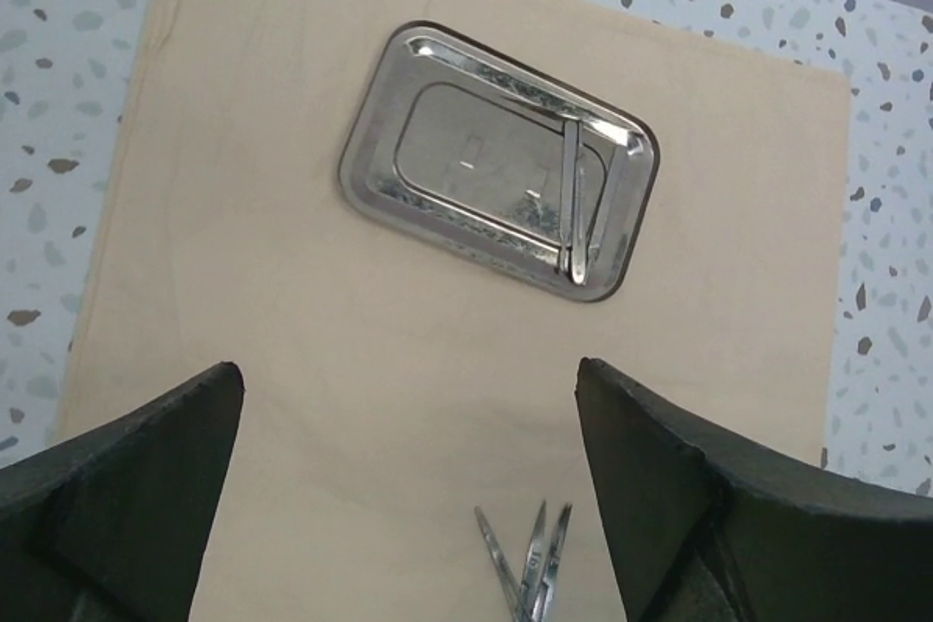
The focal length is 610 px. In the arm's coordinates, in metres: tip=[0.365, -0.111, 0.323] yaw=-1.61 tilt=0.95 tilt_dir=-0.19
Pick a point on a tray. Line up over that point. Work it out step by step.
Tray: at (401, 164)
Where the gripper would land: (340, 339)
Gap right in the image ≈ 0.044 m
Gap up in the image ≈ 0.134 m
Image right, in the arm's axes = (cos(yaw), sin(yaw)) = (cos(-1.61), sin(-1.61)) = (-0.039, -0.999)
Image up, in the arm's axes = (-sin(yaw), cos(yaw)) = (0.999, -0.039)
Move = gap right * image right + gap up * image up = 0.044 * (-0.039, -0.999) + 0.134 * (0.999, -0.039) = (0.132, -0.049) m
Target = tip + move = (0.365, -0.111) + (0.132, -0.049) = (0.497, -0.160) m
Length of the move = sqrt(0.132^2 + (-0.049)^2) = 0.141 m
Lined up already (within 0.02 m)? 0.141 >= 0.02, so no
